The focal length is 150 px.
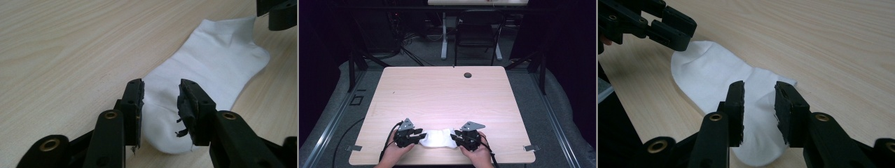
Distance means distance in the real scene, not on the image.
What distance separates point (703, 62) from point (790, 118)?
0.521ft

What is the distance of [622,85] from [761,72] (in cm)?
20.0

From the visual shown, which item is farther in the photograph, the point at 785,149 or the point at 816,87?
the point at 816,87

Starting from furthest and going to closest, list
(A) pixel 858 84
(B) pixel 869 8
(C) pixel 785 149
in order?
1. (B) pixel 869 8
2. (A) pixel 858 84
3. (C) pixel 785 149

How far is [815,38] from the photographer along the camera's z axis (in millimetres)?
209

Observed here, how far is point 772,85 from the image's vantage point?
0.560 feet

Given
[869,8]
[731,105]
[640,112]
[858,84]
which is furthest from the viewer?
[869,8]

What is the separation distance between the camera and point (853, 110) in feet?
0.49

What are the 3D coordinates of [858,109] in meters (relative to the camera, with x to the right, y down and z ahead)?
(0.110, 0.025, 0.149)

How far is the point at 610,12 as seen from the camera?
141mm

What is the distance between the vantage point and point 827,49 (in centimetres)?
19.5

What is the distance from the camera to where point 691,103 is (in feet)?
0.60

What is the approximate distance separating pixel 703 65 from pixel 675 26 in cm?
6.0

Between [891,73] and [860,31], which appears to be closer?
[891,73]

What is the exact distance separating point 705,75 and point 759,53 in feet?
0.26

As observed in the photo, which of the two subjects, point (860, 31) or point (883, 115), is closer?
point (883, 115)

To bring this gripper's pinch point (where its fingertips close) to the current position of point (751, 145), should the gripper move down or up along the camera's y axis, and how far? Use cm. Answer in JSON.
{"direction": "down", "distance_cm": 4.5}

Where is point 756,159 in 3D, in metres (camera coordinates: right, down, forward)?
(0.008, 0.060, 0.120)

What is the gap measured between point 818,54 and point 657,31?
0.19 metres

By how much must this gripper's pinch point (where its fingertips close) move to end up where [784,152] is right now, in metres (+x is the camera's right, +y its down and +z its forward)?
(0.023, 0.052, 0.017)

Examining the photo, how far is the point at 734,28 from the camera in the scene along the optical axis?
251 millimetres

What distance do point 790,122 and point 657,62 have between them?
0.23 meters

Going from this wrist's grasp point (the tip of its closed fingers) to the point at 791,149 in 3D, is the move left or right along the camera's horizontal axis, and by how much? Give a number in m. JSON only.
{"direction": "right", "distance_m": 0.032}

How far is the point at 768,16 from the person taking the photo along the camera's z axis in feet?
0.83

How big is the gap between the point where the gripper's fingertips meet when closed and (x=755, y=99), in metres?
0.05

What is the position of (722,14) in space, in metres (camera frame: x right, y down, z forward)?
(-0.044, -0.128, 0.279)

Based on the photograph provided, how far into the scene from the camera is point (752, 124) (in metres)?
0.14
